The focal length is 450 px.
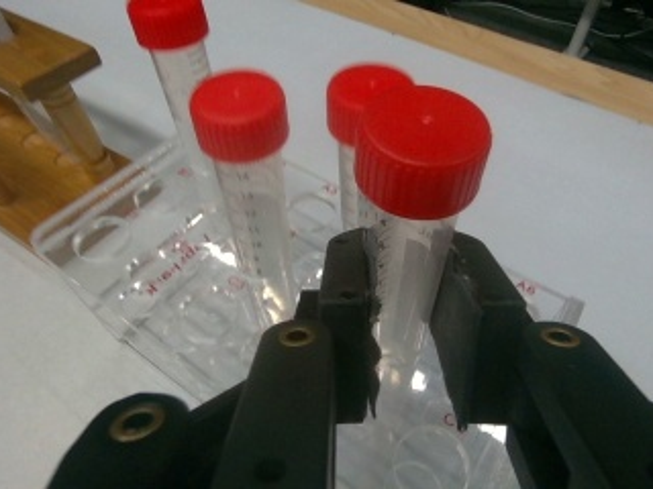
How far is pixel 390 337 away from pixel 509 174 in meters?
0.207

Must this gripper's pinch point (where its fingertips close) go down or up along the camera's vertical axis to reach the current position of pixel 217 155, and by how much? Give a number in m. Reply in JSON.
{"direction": "up", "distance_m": 0.026}

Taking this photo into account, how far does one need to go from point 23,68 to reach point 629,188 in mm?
310

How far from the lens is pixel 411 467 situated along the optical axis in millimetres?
155

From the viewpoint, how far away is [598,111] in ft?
0.972

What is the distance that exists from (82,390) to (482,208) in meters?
0.212

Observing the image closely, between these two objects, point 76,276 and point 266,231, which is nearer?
point 266,231

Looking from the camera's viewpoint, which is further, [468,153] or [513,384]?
[513,384]

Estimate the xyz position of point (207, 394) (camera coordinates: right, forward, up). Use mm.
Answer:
(-48, 184, -61)

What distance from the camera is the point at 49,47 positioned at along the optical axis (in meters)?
0.195

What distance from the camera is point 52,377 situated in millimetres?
194

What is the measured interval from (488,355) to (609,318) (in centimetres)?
16.5

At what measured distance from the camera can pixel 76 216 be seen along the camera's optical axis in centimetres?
15.4

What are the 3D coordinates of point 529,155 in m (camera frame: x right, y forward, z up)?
(0.128, 0.270, 0.056)

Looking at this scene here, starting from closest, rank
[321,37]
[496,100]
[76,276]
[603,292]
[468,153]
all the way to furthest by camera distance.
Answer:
1. [468,153]
2. [76,276]
3. [603,292]
4. [496,100]
5. [321,37]

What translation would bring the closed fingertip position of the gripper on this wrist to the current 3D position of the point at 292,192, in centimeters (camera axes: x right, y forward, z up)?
(-2.9, 4.9, 2.5)

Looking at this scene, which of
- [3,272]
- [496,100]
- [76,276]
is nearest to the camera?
[76,276]

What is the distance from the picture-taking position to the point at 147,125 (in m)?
0.301

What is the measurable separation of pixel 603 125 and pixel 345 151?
26.5 cm

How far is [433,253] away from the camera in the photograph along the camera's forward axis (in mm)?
70

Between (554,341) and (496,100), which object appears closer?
(554,341)

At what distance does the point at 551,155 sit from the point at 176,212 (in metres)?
0.228

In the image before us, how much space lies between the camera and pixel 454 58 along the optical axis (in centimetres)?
34.3

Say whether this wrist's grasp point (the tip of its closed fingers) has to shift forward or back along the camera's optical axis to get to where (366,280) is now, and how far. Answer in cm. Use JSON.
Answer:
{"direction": "back", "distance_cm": 3.0}

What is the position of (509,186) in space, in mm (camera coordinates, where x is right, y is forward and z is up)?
(108, 255, 34)

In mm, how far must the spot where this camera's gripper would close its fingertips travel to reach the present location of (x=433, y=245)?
44

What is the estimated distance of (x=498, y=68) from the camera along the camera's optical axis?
1.215ft
